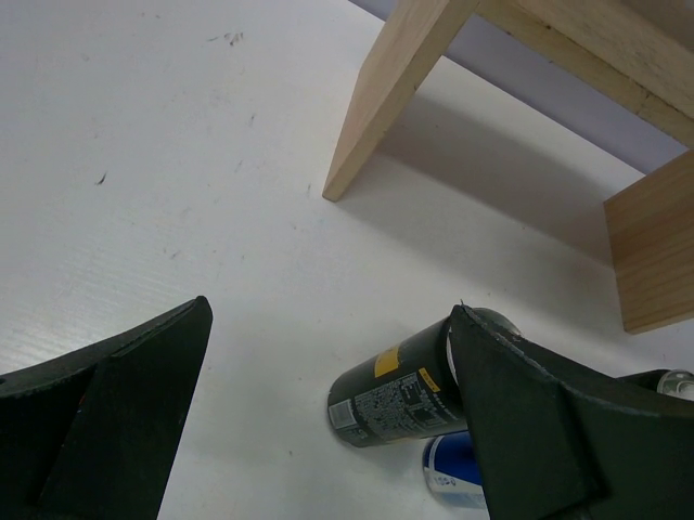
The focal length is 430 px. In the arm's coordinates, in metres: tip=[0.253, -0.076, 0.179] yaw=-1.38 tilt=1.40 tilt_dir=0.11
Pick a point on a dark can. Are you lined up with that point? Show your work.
Dark can: at (401, 395)
Going straight down, the gripper lands at: (231, 398)
Offset right in the image ≈ 0.069 m
Offset up in the image ≈ -0.009 m
Image right, in the arm's axes = (cos(yaw), sin(yaw)) = (cos(-1.38), sin(-1.38)) = (0.190, -0.982)
Image up, in the arm's axes = (-sin(yaw), cos(yaw)) = (0.982, 0.190)
Move = offset right * image right + offset up * image up = 0.069 * (0.190, -0.982) + (-0.009) * (0.982, 0.190) = (0.004, -0.069) m
Goal = tip + move = (0.253, -0.076) + (0.004, -0.069) = (0.257, -0.145) m
Length of the move = sqrt(0.004^2 + (-0.069)^2) = 0.069 m
Lined up (within 0.02 m)? 0.069 >= 0.02, so no
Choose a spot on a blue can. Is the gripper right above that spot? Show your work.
Blue can: at (451, 470)
Going straight down, the gripper lands at: (231, 398)
Offset right in the image ≈ 0.147 m
Offset up in the image ≈ -0.041 m
Image right, in the arm's axes = (cos(yaw), sin(yaw)) = (cos(-1.38), sin(-1.38)) = (0.190, -0.982)
Image up, in the arm's axes = (-sin(yaw), cos(yaw)) = (0.982, 0.190)
Move = offset right * image right + offset up * image up = 0.147 * (0.190, -0.982) + (-0.041) * (0.982, 0.190) = (-0.012, -0.152) m
Goal = tip + move = (0.253, -0.076) + (-0.012, -0.152) = (0.241, -0.228) m
Length of the move = sqrt((-0.012)^2 + (-0.152)^2) = 0.152 m
Lined up (within 0.02 m)? 0.152 >= 0.02, so no
